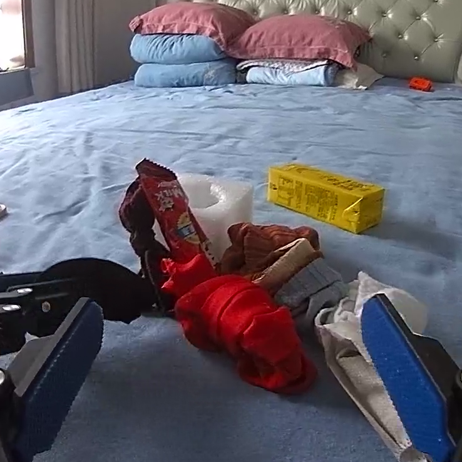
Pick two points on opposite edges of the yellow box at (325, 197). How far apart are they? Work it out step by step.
True size: about 12.7 cm
Opposite edges: (268, 180), (382, 214)
Size in pixels = sqrt((382 - 268)^2 + (214 - 180)^2) = 119 px
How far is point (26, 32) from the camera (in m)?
1.987
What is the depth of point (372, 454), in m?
0.138
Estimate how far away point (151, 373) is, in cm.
20.0
